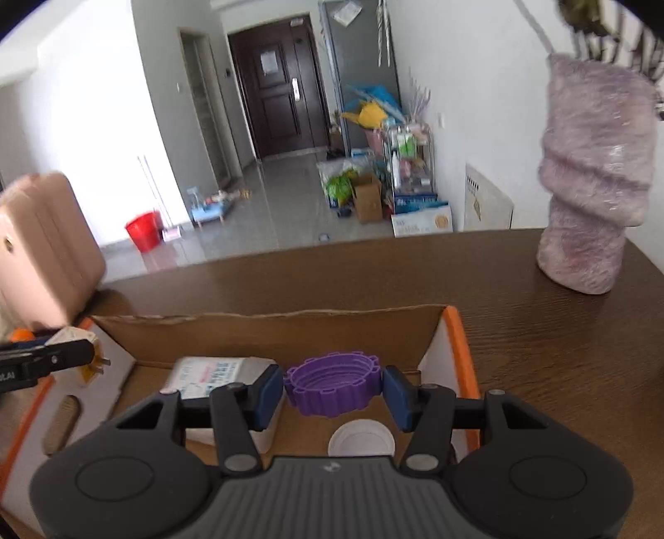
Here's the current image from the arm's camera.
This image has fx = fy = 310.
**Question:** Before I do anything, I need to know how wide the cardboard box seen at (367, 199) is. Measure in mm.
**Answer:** Around 180 mm across.

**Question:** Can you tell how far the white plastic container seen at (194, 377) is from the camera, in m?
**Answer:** 0.198 m.

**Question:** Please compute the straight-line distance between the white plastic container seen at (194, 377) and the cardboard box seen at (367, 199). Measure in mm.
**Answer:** Around 1877 mm.

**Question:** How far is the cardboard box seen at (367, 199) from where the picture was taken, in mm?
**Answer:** Approximately 1910 mm.

